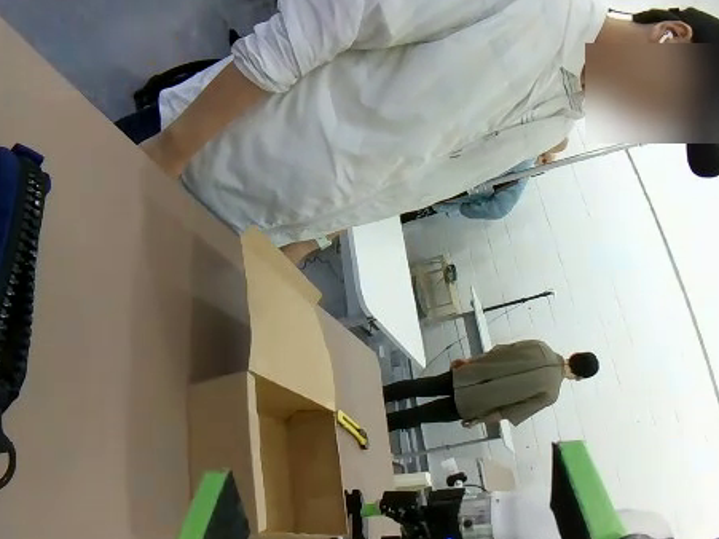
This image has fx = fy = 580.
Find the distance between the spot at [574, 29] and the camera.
About 717mm
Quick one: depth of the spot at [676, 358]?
About 3864mm
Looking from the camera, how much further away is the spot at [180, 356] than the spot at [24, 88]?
About 160mm
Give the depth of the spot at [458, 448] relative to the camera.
About 4123mm
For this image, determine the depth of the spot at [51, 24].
About 1576mm
